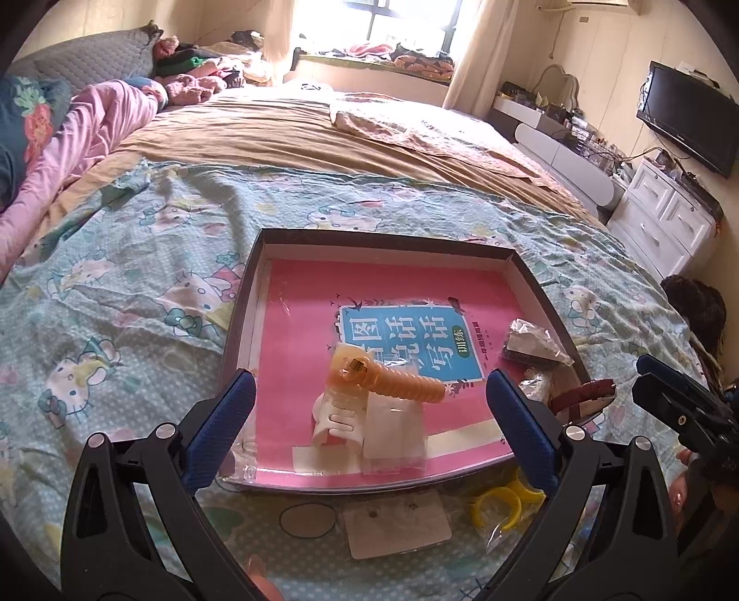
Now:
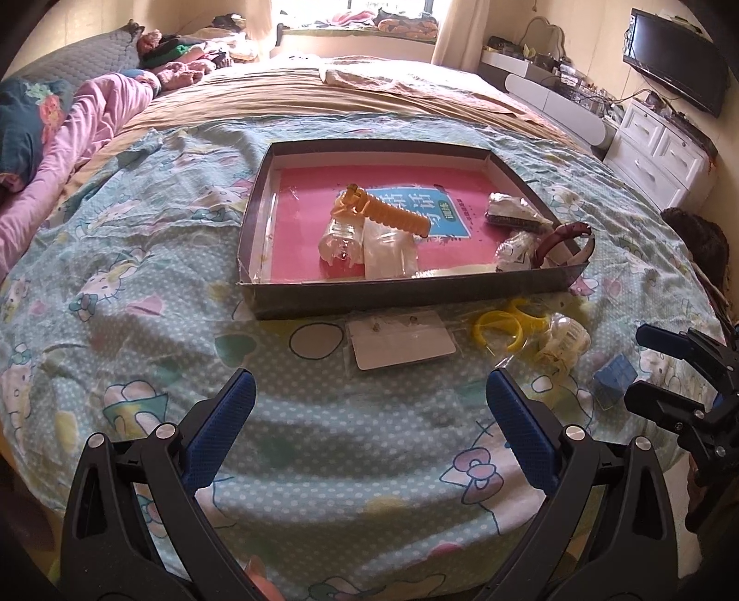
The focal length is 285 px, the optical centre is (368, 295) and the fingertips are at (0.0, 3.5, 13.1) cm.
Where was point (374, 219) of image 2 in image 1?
[381, 393]
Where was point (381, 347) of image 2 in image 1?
[375, 536]
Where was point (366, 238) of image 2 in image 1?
[368, 408]
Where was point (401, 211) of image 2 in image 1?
[412, 382]
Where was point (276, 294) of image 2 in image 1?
[268, 489]
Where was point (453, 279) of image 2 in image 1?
[458, 475]
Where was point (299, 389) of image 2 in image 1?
[291, 567]
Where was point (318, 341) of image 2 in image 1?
[310, 521]
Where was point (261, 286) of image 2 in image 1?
[249, 483]
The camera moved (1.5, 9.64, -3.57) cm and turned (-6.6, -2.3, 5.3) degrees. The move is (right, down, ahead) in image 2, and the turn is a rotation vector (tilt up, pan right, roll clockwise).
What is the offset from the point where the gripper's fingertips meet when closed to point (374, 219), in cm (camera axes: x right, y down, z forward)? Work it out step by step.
Same point in image 1: (381, 393)
Lens distortion: small
Corrected for the turn = (381, 393) rotated by (6.6, 2.3, -5.3) degrees = (399, 356)
Shift in y = 356 - 219 = 137 px
Pixels from centre = 356 - 295 = 61 px
Depth = (focal length · move down - pixels from centre · move ahead) / shift = (285 · 9.64 - 61 · (-3.57)) / 137 = (2747.4 - (-217.77)) / 137 = 2965.17 / 137 = 21.6 cm
Right of the camera = (x - centre x) · depth / focal length = (374 - 368) · 21.6 / 285 = 0.5 cm
Down from the camera = (y - centre y) · depth / focal length = (219 - 295) · 21.6 / 285 = -5.8 cm
From the fingertips = (right, down, depth) - fingertips = (0.5, -5.8, 21.6) - (0.0, 3.5, 13.1) = (0.5, -9.3, 8.5) cm
Is that point where the fingertips would close? no
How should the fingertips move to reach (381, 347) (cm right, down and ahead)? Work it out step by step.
Same point in image 1: (375, 536)
Lens distortion: too large to triangulate
Estimated depth ≈ 17.9 cm
Right of the camera = (x - centre x) · depth / focal length = (381 - 368) · 17.9 / 285 = 0.8 cm
Down from the camera = (y - centre y) · depth / focal length = (347 - 295) · 17.9 / 285 = 3.3 cm
From the fingertips = (right, down, depth) - fingertips = (0.8, 3.3, 17.9) - (0.0, 3.5, 13.1) = (0.8, -0.2, 4.8) cm
Is that point where the fingertips would close? no
